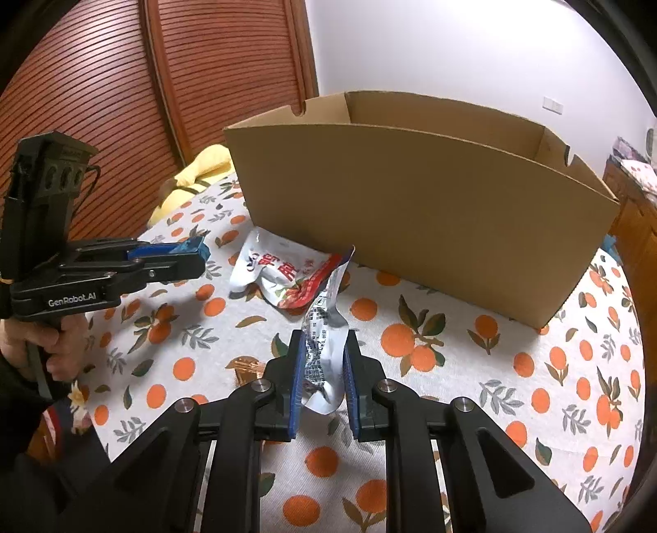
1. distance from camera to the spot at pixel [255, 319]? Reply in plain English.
The spot at pixel [255, 319] has a depth from the camera of 192 millimetres.
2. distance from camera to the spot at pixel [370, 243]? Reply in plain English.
The spot at pixel [370, 243] has a depth from the camera of 194 millimetres.
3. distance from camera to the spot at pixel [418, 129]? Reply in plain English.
The spot at pixel [418, 129] has a depth from the camera of 301 millimetres.
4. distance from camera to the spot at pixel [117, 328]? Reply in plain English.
The spot at pixel [117, 328] has a depth from the camera of 197 millimetres.
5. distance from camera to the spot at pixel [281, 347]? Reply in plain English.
The spot at pixel [281, 347] has a depth from the camera of 172 millimetres.
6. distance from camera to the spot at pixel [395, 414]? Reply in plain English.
The spot at pixel [395, 414] has a depth from the camera of 65 millimetres.
